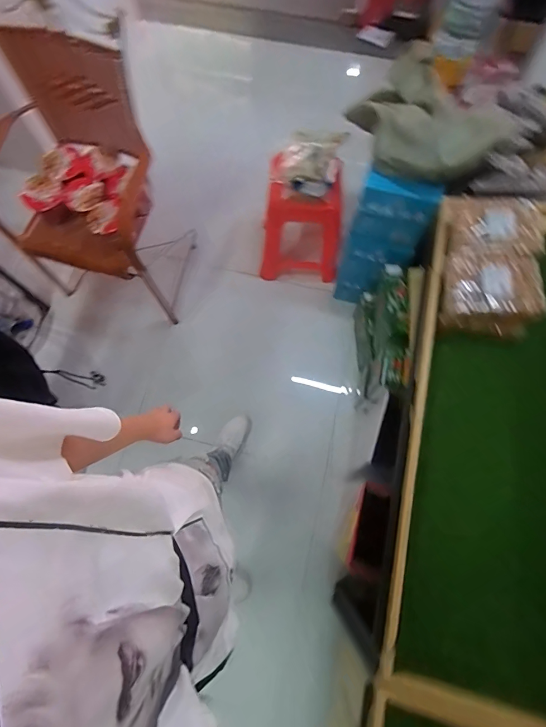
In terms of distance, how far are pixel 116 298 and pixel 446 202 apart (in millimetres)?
1368

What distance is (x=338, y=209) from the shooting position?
1.439 m

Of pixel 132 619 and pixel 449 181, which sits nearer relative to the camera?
pixel 132 619

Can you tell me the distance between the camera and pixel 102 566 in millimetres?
291

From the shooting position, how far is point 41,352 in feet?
4.771

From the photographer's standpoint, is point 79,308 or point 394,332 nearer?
point 394,332

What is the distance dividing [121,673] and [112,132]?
4.697 ft

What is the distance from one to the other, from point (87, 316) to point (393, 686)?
1.626 meters

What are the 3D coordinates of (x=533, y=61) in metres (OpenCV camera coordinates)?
(1.250, -1.451, 1.791)

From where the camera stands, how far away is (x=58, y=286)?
1.648m

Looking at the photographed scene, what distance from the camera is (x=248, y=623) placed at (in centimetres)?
134.7

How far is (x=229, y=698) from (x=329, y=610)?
452 mm

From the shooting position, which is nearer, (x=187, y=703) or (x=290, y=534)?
(x=187, y=703)

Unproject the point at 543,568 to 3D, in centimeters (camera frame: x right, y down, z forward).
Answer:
(55.0, 41.9, 76.1)

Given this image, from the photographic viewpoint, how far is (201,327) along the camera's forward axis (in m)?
1.739

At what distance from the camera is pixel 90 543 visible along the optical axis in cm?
29.0

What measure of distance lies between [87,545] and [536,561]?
88.7 cm

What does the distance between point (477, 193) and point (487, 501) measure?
79.2cm

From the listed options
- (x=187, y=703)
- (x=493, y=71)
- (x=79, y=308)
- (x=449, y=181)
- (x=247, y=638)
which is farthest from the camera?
(x=493, y=71)

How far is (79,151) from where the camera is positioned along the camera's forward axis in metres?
1.285

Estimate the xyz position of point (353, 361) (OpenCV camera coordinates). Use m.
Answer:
(0.364, -0.009, 1.688)

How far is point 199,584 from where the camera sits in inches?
18.65

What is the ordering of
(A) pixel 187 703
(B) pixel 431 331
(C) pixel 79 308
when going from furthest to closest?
(C) pixel 79 308 > (B) pixel 431 331 > (A) pixel 187 703
